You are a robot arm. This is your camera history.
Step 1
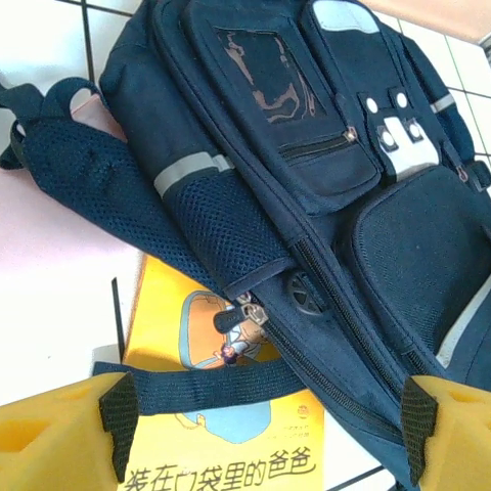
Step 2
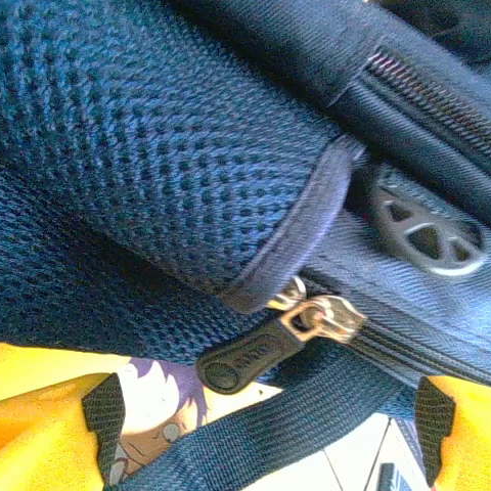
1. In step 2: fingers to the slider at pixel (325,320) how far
Around 22 mm, I'd say.
